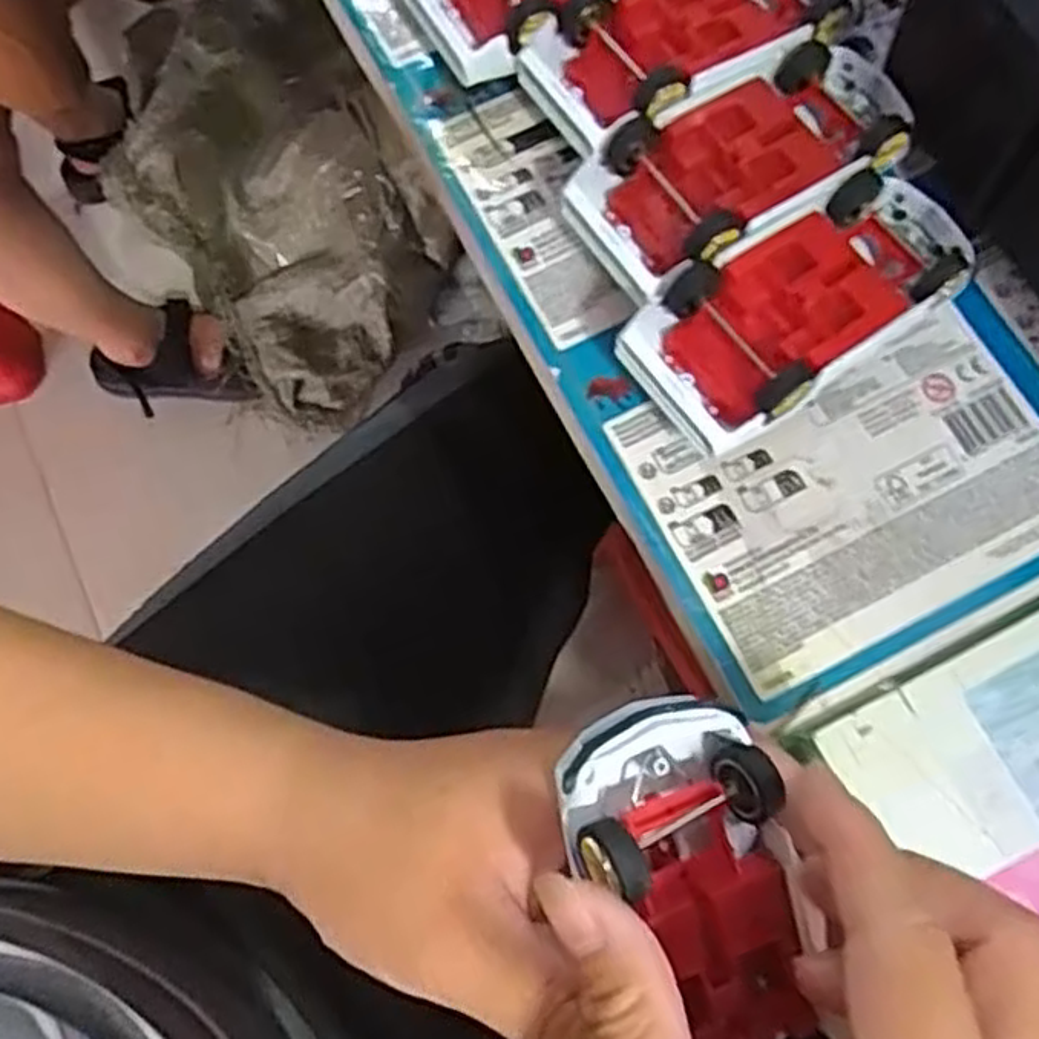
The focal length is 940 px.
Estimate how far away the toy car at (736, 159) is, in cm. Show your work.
Opposite edges: (584, 243), (886, 77)
Actual size ≈ 12.4 cm
Apparent size = √((886 − 584)² + (243 − 77)²) = 345 px
Depth = focal length × actual size / apparent size = 940 × 12.4 / 345 = 33.8 cm
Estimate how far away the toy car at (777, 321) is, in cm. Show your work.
Opposite edges: (655, 403), (936, 202)
Actual size ≈ 11.8 cm
Apparent size = √((936 − 655)² + (403 − 202)²) = 345 px
Depth = focal length × actual size / apparent size = 940 × 11.8 / 345 = 32.2 cm
